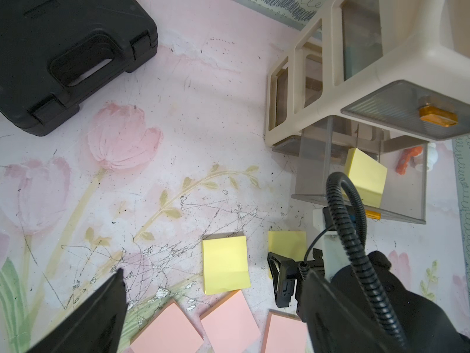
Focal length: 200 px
Within the camera frame, is the yellow sticky note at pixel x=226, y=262 situated up or down from the black case at pixel x=22, y=47? down
In this photo, with respect to the yellow sticky note, does the black case at pixel x=22, y=47 appear left or right? left
fingertips short of the yellow sticky note after moving the gripper 3 inches forward? Reply YES or NO. YES
Is it true that advancing the gripper 19 inches would make its fingertips overshoot the black case at pixel x=22, y=47? Reply YES or NO. YES
